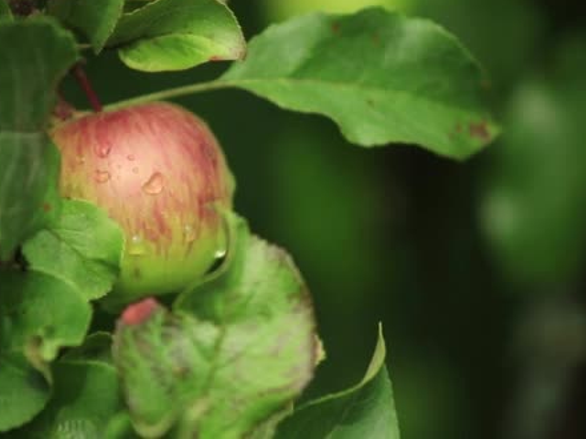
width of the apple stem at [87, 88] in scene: 0.003 meters
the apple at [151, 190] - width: 0.055 meters
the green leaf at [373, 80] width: 0.041 meters
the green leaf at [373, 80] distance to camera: 0.627 meters
